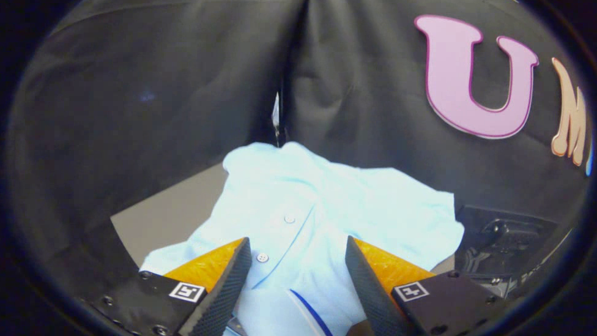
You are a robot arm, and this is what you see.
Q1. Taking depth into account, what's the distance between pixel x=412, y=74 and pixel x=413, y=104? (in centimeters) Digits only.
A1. 7.8

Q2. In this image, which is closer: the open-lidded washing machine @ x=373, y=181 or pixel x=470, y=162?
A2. not visible

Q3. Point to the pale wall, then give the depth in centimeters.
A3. no pale wall in this image

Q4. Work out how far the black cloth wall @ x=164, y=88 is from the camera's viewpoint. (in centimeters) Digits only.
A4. 22.1

